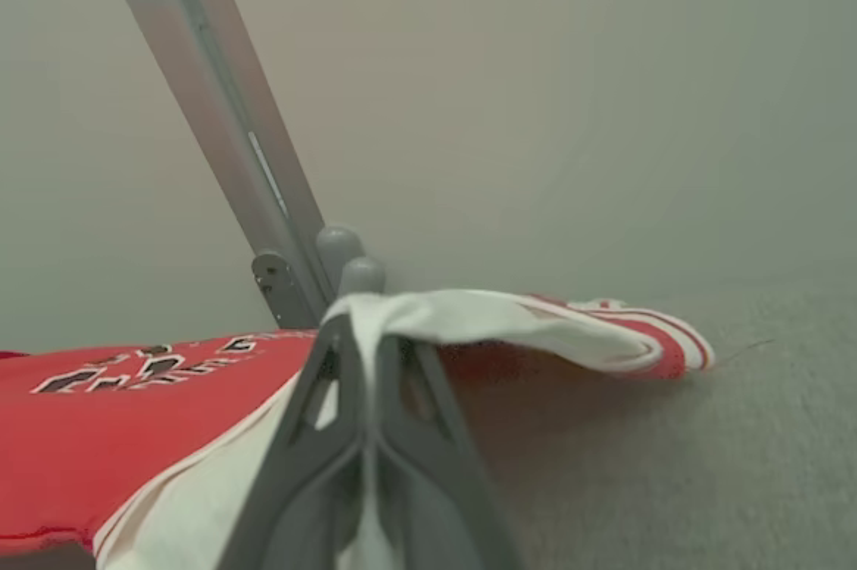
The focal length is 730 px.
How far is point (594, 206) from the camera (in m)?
0.55
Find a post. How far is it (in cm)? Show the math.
Position in the image: (181, 28)
Opposite edges: (147, 43), (236, 1)
Span in pixels = sqrt((236 - 147)^2 + (43 - 1)^2) = 98 px
Physical span ≈ 7.5 cm
Depth = focal length * physical span / span in pixels = 730 * 7.5 / 98 = 55.9 cm
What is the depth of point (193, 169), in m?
0.59
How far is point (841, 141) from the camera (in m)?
0.49
